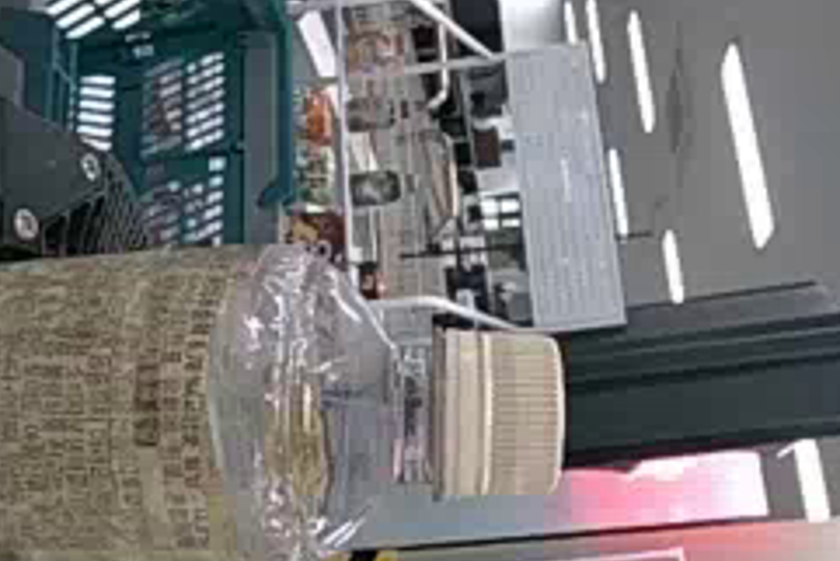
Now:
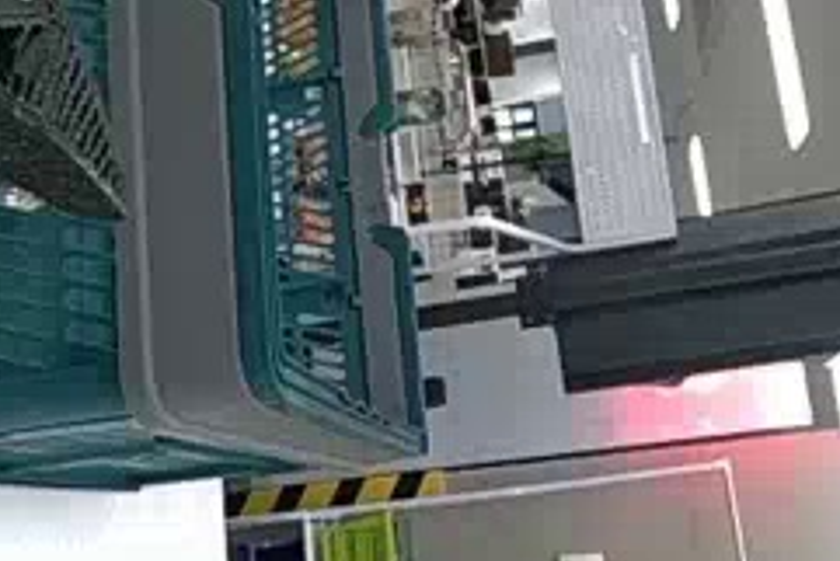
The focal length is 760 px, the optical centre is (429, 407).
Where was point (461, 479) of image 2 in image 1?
[415, 559]
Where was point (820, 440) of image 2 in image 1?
[778, 531]
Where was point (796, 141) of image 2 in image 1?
[761, 239]
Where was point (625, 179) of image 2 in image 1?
[576, 266]
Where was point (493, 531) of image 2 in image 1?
out of view
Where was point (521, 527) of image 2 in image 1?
out of view
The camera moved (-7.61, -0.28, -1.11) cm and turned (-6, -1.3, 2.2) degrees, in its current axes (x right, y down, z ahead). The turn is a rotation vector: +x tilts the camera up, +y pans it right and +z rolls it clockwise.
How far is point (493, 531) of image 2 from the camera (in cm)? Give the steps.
Match in image 1: out of view, so can't triangulate
Depth ≈ 224.9 cm
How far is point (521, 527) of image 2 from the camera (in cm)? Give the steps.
Match in image 1: out of view, so can't triangulate
Depth ≈ 223.5 cm
